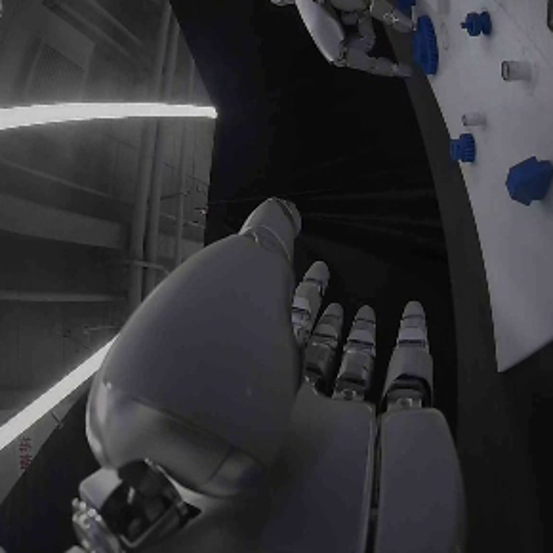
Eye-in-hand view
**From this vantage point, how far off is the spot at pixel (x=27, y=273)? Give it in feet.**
4.9 ft

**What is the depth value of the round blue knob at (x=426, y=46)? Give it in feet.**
0.7 ft

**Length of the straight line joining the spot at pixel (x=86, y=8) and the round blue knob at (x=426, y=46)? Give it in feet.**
10.4 ft

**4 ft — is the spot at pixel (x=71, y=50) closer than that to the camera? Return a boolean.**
False

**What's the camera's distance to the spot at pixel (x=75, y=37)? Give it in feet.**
5.1 ft

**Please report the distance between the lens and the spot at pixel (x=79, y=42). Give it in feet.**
5.3 ft

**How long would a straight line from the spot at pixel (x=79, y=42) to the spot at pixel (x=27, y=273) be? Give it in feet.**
6.1 ft

